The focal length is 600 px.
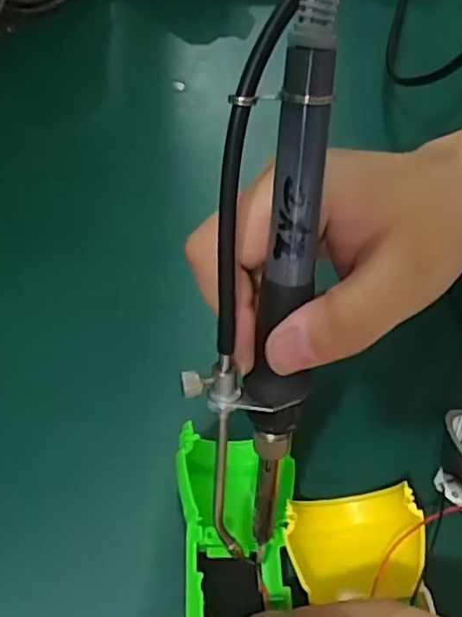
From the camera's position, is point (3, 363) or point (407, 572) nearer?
point (407, 572)

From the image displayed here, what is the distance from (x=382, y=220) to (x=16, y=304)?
0.424 m

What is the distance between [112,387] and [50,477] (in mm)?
94

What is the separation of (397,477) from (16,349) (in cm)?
38.4

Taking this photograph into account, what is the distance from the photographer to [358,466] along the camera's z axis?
27.2 centimetres

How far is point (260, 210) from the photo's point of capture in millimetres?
174

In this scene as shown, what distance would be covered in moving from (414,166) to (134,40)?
0.299 meters

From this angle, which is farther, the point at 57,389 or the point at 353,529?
the point at 57,389

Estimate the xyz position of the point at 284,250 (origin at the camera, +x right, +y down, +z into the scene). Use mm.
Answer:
(15, -17, 168)

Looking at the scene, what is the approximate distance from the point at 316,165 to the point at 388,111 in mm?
268

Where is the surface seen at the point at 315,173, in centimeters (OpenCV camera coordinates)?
(2.3, -3.6, 15.7)

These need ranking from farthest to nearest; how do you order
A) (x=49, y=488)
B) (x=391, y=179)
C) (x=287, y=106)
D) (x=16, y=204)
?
(x=49, y=488), (x=16, y=204), (x=391, y=179), (x=287, y=106)

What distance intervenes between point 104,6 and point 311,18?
34.4cm

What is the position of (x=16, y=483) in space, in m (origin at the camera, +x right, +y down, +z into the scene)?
(-0.190, 0.154, 0.549)

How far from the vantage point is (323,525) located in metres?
0.255

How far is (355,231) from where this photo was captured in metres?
0.181

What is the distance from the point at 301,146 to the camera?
153 millimetres

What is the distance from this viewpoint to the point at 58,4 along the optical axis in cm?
42.2

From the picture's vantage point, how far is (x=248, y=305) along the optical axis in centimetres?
18.4

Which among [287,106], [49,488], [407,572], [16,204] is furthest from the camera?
[49,488]

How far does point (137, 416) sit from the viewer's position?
56.2 centimetres

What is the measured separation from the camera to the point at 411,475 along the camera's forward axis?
0.269m

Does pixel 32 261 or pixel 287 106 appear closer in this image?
pixel 287 106
